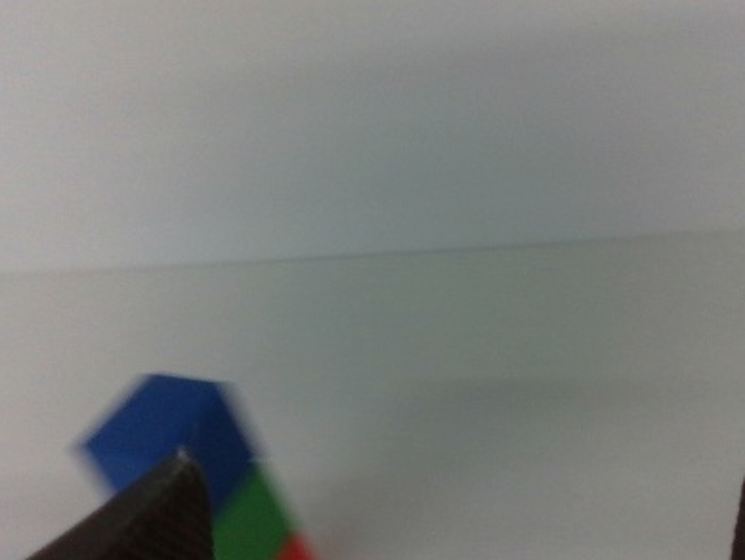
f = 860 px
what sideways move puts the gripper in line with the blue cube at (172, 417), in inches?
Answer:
left: 5
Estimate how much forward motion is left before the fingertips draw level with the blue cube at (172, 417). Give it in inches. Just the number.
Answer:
9
